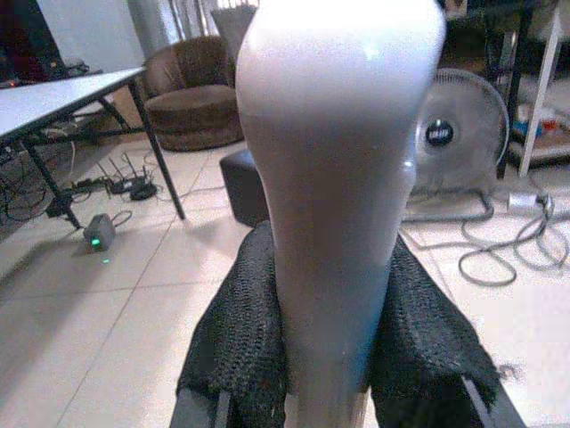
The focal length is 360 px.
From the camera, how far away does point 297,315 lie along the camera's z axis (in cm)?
6.3

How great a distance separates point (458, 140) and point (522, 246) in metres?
0.38

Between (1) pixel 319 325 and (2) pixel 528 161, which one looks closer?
(1) pixel 319 325

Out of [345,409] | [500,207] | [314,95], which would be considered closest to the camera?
[314,95]

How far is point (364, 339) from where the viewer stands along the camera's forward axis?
64 millimetres

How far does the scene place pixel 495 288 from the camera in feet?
3.15

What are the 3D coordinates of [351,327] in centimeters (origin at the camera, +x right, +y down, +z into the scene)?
(1.1, 1.8, 6.1)

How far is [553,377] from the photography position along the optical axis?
29.58 inches

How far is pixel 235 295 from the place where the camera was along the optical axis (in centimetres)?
6.4

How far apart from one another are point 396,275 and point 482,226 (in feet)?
4.14

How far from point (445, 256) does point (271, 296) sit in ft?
3.71

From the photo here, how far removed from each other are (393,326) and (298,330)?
1.7 centimetres

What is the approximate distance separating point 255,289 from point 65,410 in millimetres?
1050

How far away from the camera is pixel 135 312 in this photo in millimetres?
1091

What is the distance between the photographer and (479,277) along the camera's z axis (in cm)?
99.7

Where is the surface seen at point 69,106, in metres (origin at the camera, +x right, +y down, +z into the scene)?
(-0.543, -0.276, 0.894)

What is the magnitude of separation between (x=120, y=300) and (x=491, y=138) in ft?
4.24

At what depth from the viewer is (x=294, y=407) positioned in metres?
0.07

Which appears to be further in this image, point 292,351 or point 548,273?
point 548,273

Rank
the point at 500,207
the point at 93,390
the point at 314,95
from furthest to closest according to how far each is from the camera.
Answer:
the point at 500,207 → the point at 93,390 → the point at 314,95

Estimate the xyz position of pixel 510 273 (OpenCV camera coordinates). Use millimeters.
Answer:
(611, 153, 993)

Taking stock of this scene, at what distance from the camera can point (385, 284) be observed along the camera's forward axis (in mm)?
62

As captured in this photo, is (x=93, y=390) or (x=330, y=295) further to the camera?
(x=93, y=390)
